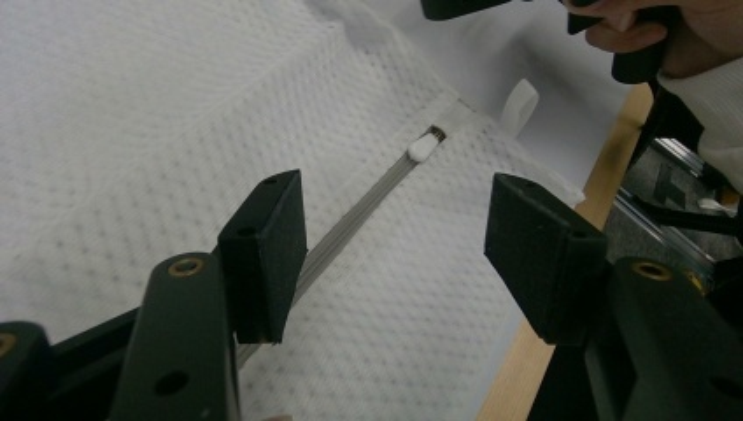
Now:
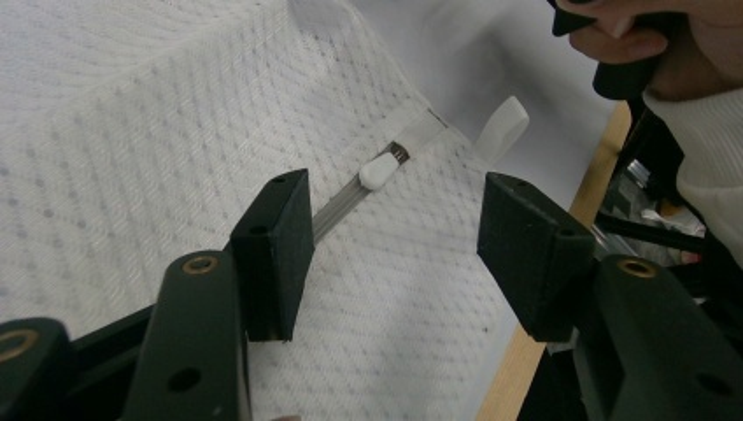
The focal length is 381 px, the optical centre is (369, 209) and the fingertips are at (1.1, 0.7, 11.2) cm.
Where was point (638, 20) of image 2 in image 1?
[639, 15]
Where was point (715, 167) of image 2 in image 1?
[727, 131]
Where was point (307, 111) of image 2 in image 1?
[365, 107]
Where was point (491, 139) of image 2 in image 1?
[511, 116]
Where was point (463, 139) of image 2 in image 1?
[489, 120]
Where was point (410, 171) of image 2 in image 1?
[448, 147]
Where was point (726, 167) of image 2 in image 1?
[736, 129]
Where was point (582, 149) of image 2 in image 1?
[602, 125]
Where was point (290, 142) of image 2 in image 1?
[355, 130]
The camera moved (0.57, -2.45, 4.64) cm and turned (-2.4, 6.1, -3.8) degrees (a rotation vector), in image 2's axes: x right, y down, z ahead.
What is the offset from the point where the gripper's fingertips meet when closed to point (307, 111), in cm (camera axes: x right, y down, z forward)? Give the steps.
Match in image 1: (365, 107)
Lens distortion: small
Corrected for the turn = (365, 107) rotated by (2.4, -6.1, 3.8) degrees = (331, 88)
Parallax in x = 331 - 307 = 24 px
Pixels from centre = 331 - 369 = -38 px
Depth = (focal length × move right - pixels from centre × move ahead) / parallax = (381 × 0.57 - (-38) × 4.64) / 24 = (217.17 - (-176.32)) / 24 = 393.49 / 24 = 16.4 cm
Right of the camera = (x - centre x) × depth / focal length = (307 - 369) × 16.4 / 381 = -2.7 cm
Down from the camera = (y - centre y) × depth / focal length = (111 - 209) × 16.4 / 381 = -4.2 cm
From the fingertips = (right, down, depth) - fingertips = (-2.7, -4.2, 16.4) - (1.1, 0.7, 11.2) = (-3.8, -4.9, 5.2) cm
Would the fingertips close on that exact spot? no
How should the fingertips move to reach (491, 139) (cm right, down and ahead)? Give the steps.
Match in image 1: (511, 116)
Lens distortion: small
Corrected for the turn = (511, 116) rotated by (2.4, -6.1, 3.8) degrees = (474, 110)
Parallax in y = 110 - 139 = -29 px
Pixels from centre = 110 - 209 = -99 px
Depth = (focal length × move down - pixels from centre × move ahead) / parallax = (381 × (-2.45) - (-99) × 4.64) / (-29) = (-933.45 - (-459.36)) / (-29) = -474.09 / (-29) = 16.3 cm
Right of the camera = (x - centre x) × depth / focal length = (491 - 369) × 16.3 / 381 = 5.2 cm
Down from the camera = (y - centre y) × depth / focal length = (139 - 209) × 16.3 / 381 = -3.0 cm
From the fingertips = (right, down, depth) - fingertips = (5.2, -3.0, 16.3) - (1.1, 0.7, 11.2) = (4.1, -3.7, 5.1) cm
Would the fingertips close on that exact spot? no
